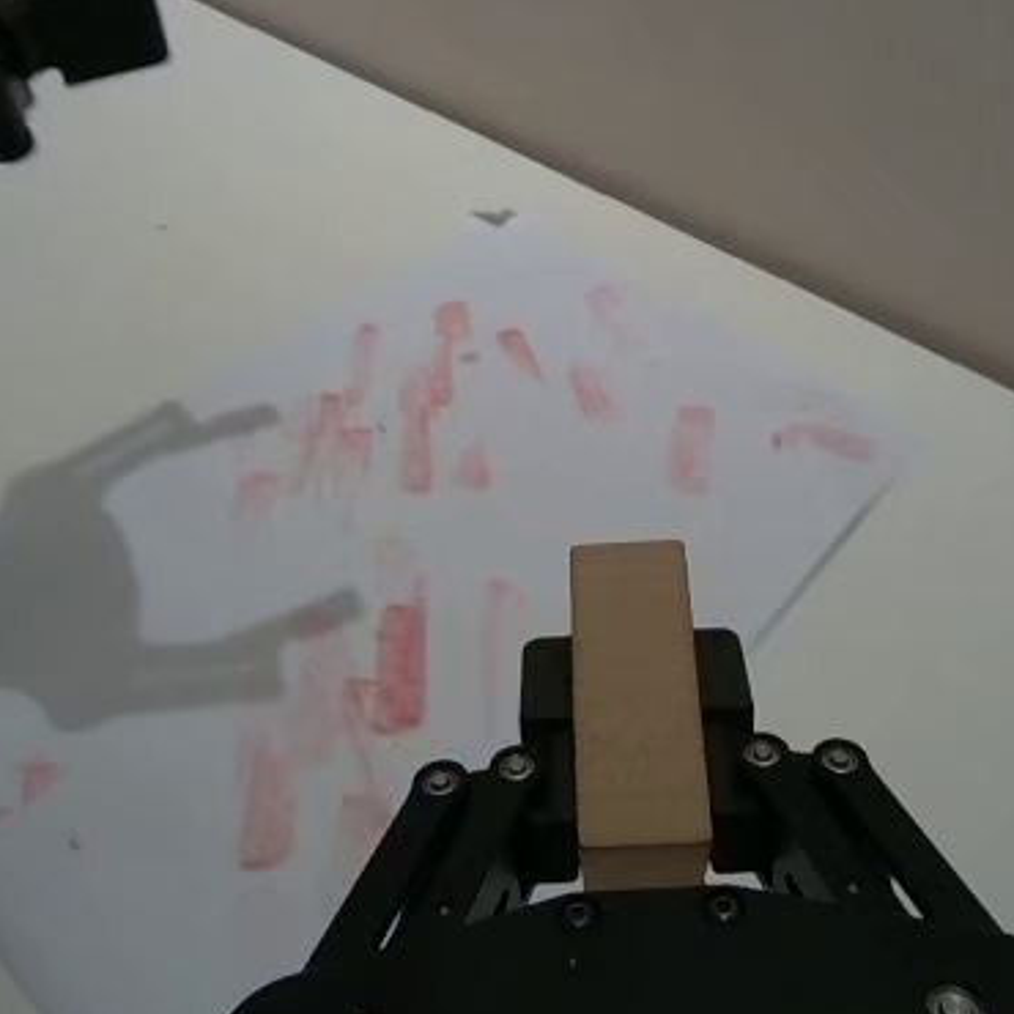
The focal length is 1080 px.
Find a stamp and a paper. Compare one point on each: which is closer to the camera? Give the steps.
Stamp: at (631, 697), depth ≈ 14.8 cm
Paper: at (782, 513), depth ≈ 35.5 cm
Comparison: 14.8 < 35.5
Closer: stamp
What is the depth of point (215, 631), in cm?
31.2
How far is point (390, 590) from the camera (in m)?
0.326
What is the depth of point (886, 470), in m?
0.370
